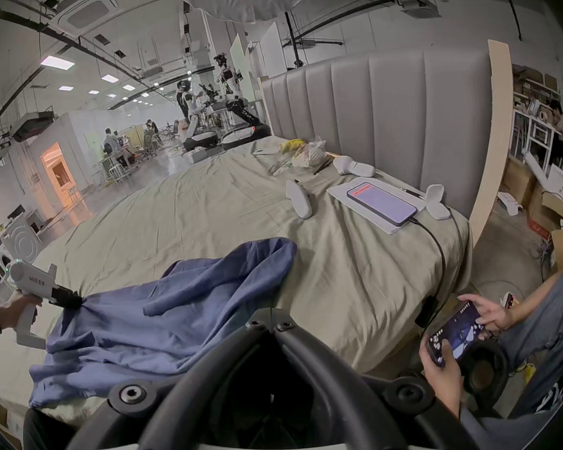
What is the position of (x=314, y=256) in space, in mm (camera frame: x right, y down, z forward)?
(58, 54, 347)

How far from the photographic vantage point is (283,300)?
28.5cm

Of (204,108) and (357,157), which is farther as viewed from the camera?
(204,108)

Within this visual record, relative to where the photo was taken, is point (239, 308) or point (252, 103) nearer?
point (239, 308)

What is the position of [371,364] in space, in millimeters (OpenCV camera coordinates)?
(142, 215, 244)

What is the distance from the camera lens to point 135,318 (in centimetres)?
27.0

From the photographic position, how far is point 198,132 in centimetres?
366.7

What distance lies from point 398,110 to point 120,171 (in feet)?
19.302

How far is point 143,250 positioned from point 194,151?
10.822 feet

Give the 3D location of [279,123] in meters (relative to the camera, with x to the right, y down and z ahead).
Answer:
(-0.009, -0.557, 1.014)

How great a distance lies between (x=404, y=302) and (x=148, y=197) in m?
0.993

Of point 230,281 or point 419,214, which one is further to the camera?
point 419,214

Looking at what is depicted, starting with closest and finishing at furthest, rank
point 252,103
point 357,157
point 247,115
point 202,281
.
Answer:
1. point 202,281
2. point 357,157
3. point 247,115
4. point 252,103

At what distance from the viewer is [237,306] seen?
26.1 centimetres

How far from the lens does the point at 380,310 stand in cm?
24.1

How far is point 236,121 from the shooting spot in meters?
4.741

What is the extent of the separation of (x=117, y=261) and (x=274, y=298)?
478 mm

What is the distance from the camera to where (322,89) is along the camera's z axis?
585mm

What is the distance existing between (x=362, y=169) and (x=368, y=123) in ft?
0.452

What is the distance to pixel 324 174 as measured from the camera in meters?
0.593

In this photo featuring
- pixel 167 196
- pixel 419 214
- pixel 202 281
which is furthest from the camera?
pixel 167 196

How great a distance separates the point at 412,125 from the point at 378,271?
352mm

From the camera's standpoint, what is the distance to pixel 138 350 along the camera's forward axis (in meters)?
0.229
